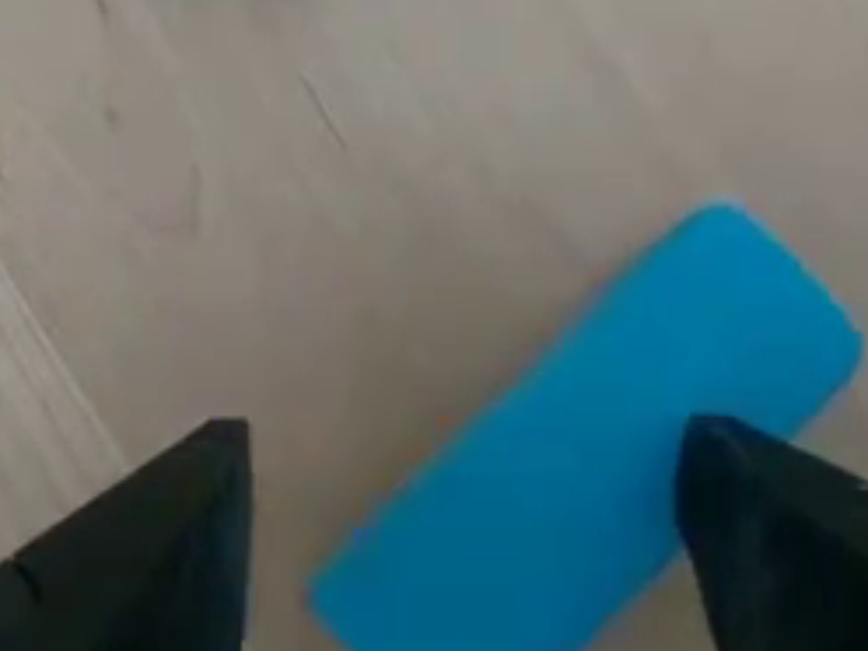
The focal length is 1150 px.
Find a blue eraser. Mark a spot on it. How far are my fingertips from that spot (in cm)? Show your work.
Where the fingertips would meet: pixel (471, 464), depth ≈ 10.9 cm
Blue eraser: pixel (519, 540), depth ≈ 10.3 cm
Ahead = object depth - fingertip depth = 10.3 - 10.9 = -0.6 cm
Right of the fingertips ≈ 0.4 cm
Down from the fingertips ≈ 0.6 cm
Distance = √(ahead² + right² + down²) = √((-0.6)² + 0.4² + 0.6²) = 0.9 cm
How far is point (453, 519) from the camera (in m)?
0.104
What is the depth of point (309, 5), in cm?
11.3
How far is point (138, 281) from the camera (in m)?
0.113
